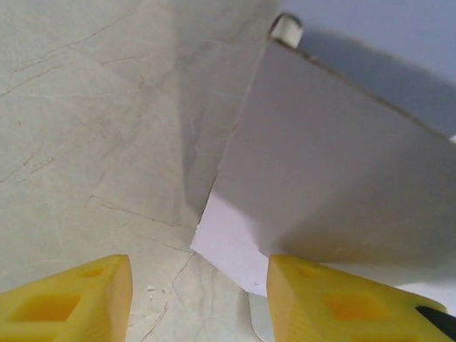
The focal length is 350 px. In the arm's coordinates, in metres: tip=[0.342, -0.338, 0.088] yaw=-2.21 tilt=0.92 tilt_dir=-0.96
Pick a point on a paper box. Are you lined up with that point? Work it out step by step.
Paper box: pixel (342, 170)
Going straight down, the gripper lands at: (142, 280)
Error right in the picture ~ 0.008 m
Error up in the picture ~ 0.016 m
Picture right, in the arm's axes = (cos(yaw), sin(yaw)) = (cos(-2.21), sin(-2.21)) = (-0.597, -0.803)
Picture up, in the arm's axes = (-sin(yaw), cos(yaw)) = (0.803, -0.597)
Move = error right * picture right + error up * picture up = 0.008 * (-0.597, -0.803) + 0.016 * (0.803, -0.597) = (0.008, -0.016) m
Goal = tip + move = (0.342, -0.338) + (0.008, -0.016) = (0.350, -0.354) m
Distance to move = sqrt(0.008**2 + (-0.016)**2) = 0.018 m
Lined up (within 0.02 m)? 0.018 < 0.02, so yes
